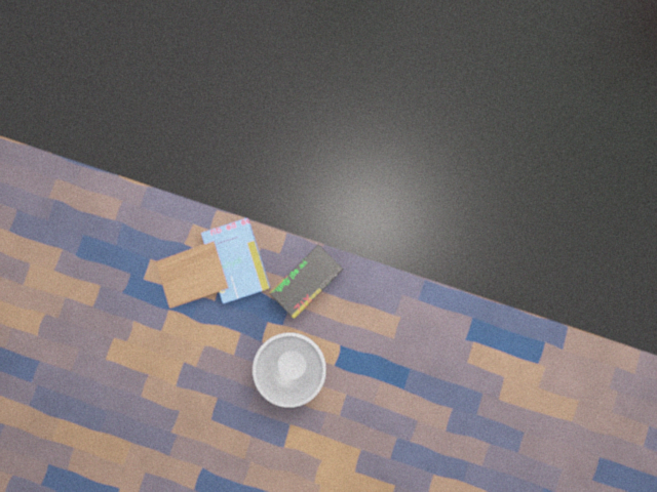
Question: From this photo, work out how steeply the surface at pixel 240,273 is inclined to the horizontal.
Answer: approx. 0°

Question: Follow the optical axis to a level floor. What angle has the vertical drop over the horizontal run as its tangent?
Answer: approx. 85°

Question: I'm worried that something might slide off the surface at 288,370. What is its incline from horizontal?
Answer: approx. 0°

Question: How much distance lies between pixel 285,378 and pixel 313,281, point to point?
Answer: approx. 13 centimeters

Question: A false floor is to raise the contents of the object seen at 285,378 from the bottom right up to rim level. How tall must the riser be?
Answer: approx. 4 centimeters

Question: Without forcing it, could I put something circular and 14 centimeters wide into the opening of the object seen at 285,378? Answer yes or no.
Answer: no

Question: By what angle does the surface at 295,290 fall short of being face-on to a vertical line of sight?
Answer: approx. 0°

